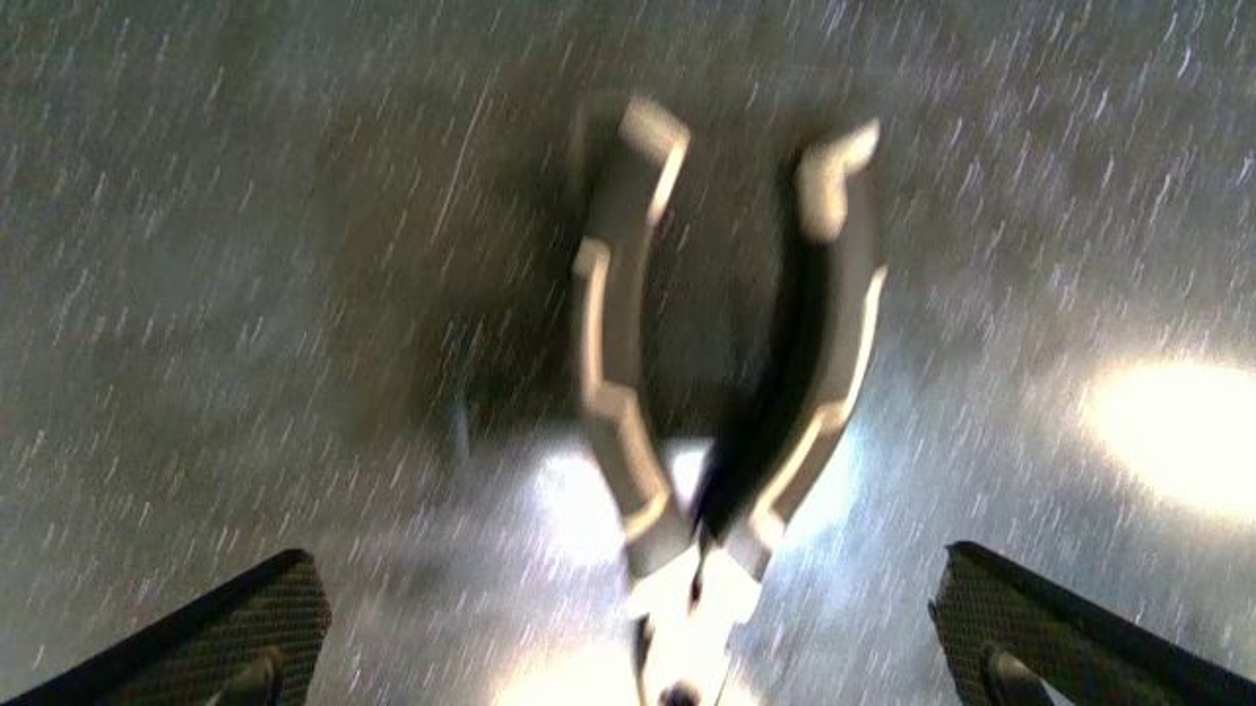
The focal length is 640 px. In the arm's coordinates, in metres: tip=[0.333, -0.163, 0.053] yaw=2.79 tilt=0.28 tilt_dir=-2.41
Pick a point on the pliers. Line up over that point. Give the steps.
Pliers: pixel (699, 550)
Spot straight below the gripper: (605, 510)
Gap right in the picture ≈ 0.021 m
Gap up in the picture ≈ -0.014 m
Picture right, in the arm's axes = (cos(yaw), sin(yaw)) = (cos(2.79), sin(2.79)) = (-0.939, 0.344)
Picture up, in the arm's axes = (-sin(yaw), cos(yaw)) = (-0.344, -0.939)
Move = gap right * picture right + gap up * picture up = 0.021 * (-0.939, 0.344) + (-0.014) * (-0.344, -0.939) = (-0.015, 0.020) m
New position = tip + move = (0.333, -0.163) + (-0.015, 0.020) = (0.318, -0.143) m
Distance to move = sqrt((-0.015)^2 + 0.020^2) = 0.025 m
Lined up before the move (within 0.02 m)? 0.025 >= 0.02, so no
